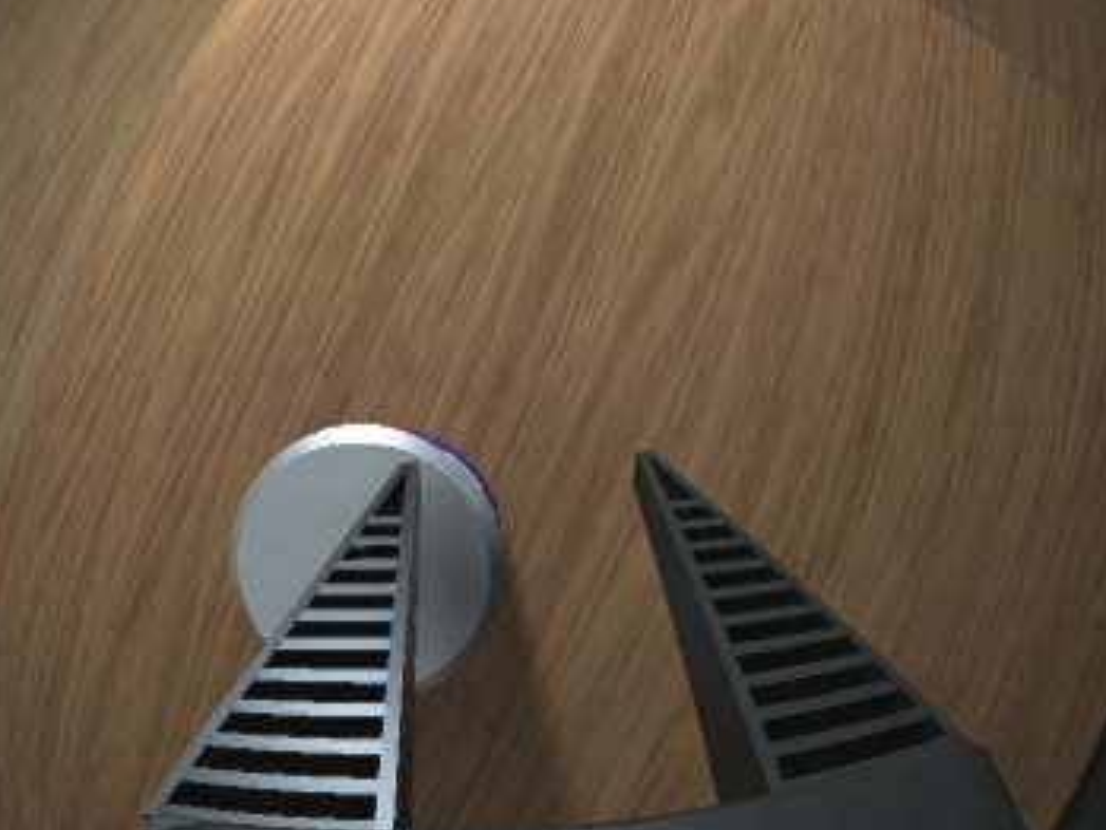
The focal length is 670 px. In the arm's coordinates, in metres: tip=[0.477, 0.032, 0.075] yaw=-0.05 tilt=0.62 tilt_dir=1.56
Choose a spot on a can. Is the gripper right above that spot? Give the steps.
Can: at (331, 498)
Going straight down, the gripper lands at: (507, 457)
Error right in the image ≈ -0.048 m
Error up in the image ≈ -0.006 m
Image right, in the arm's axes = (cos(yaw), sin(yaw)) = (cos(-0.05), sin(-0.05)) = (0.999, -0.050)
Image up, in the arm's axes = (-sin(yaw), cos(yaw)) = (0.050, 0.999)
Move = error right × image right + error up × image up = -0.048 × (0.999, -0.050) + (-0.006) × (0.050, 0.999) = (-0.048, -0.004) m
New position = tip + move = (0.477, 0.032) + (-0.048, -0.004) = (0.429, 0.028) m
Length of the move = √((-0.048)² + (-0.004)²) = 0.048 m
Lined up (within 0.02 m)? 0.048 ≥ 0.02, so no
